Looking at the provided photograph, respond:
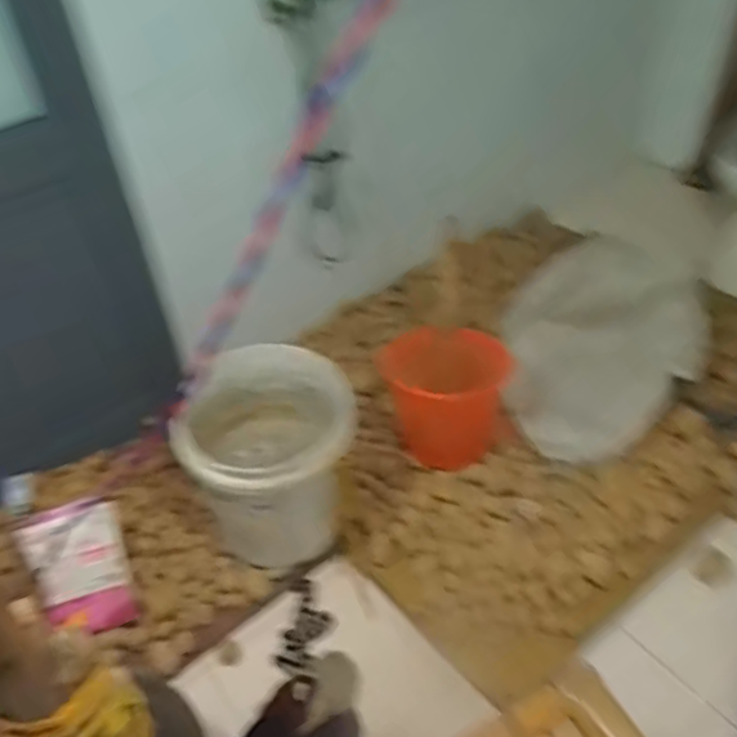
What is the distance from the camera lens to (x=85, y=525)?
1291mm

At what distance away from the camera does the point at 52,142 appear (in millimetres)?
1233

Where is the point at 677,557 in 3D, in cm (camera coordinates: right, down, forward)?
(58.0, 35.5, 138.0)

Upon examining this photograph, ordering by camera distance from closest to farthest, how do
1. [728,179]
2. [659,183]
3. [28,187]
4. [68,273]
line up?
1. [28,187]
2. [68,273]
3. [728,179]
4. [659,183]

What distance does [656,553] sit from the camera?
133.5 centimetres

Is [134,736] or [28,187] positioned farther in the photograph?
[28,187]

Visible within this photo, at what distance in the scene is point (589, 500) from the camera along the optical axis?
139.9cm

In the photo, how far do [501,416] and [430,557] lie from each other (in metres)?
0.345

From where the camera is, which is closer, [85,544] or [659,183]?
[85,544]

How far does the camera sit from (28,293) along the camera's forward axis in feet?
4.545

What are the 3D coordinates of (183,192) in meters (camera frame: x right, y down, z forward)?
(-0.386, -0.368, 1.534)

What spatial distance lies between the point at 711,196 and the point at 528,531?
4.055 feet

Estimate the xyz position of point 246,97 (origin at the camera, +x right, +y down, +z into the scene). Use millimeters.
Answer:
(-231, -514, 1392)

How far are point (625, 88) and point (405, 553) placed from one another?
131.6 centimetres

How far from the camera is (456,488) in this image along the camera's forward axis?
144.7 cm

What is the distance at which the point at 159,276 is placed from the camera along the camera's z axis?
1.572 metres

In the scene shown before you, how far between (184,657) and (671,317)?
114.5 centimetres

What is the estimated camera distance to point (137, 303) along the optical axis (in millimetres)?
1580

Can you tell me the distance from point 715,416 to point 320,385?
81.6cm

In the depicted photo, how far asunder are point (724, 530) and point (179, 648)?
103.2 centimetres

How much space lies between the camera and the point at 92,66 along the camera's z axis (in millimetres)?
1148

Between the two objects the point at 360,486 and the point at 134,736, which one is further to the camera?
the point at 360,486

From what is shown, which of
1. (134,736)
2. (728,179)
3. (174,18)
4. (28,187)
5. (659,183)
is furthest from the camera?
(659,183)
